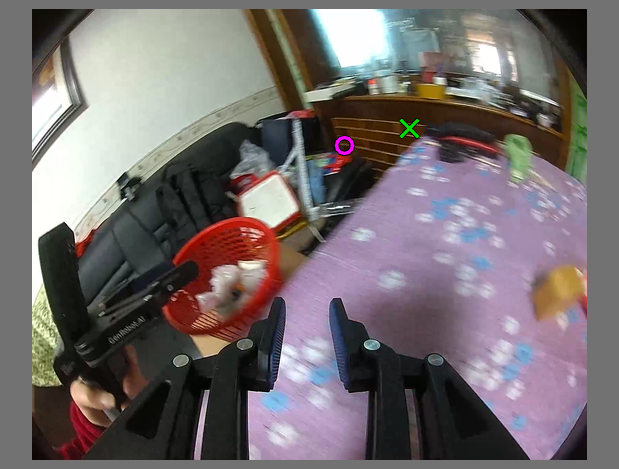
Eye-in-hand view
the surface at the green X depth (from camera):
67.0 cm.
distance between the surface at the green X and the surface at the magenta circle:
43.8 cm.
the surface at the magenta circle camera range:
105.1 cm.
